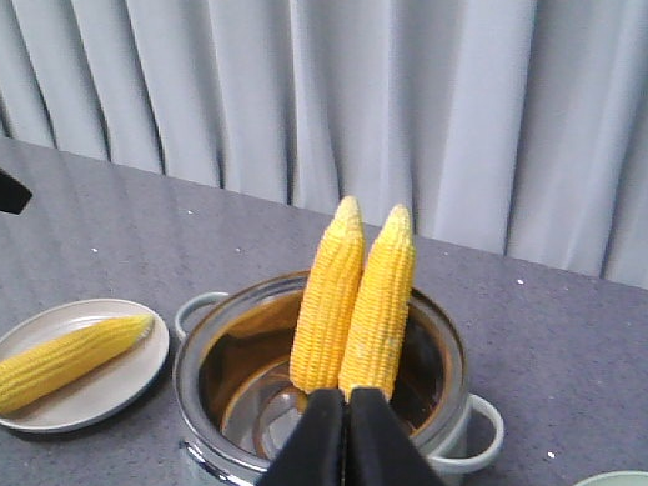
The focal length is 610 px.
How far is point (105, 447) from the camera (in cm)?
59.8
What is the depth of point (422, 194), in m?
0.860
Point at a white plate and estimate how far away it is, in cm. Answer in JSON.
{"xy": [114, 385], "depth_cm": 65.2}
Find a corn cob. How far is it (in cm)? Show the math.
Pixel: (30, 374)
Edge pixels: (51, 340), (71, 380)
Size in the image = √((71 − 51)² + (380 − 340)²) = 45 px
Physical size ≈ 4.7 cm
Depth = focal length × physical size ÷ size in the image = 610 × 4.7 ÷ 45 = 63.7 cm
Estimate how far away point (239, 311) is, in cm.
56.9
